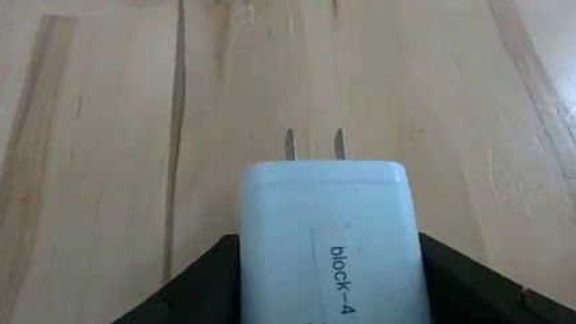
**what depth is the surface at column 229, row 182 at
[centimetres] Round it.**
It's 12 centimetres away.

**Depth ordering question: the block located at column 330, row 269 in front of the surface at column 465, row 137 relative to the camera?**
Yep.

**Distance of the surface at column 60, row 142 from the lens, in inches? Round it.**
Estimated at 5 inches.

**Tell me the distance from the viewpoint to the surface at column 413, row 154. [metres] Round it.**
0.14 metres from the camera.

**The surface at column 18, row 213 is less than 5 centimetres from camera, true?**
Nope.

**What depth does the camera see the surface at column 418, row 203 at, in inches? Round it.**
The surface at column 418, row 203 sits about 5 inches away.

